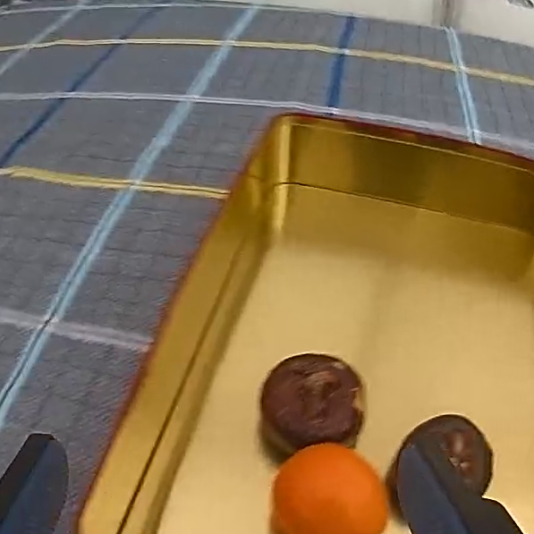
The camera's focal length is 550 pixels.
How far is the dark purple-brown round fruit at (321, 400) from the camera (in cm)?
20.6
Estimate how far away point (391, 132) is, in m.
0.267
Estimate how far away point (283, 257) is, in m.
0.275
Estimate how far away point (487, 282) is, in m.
0.260
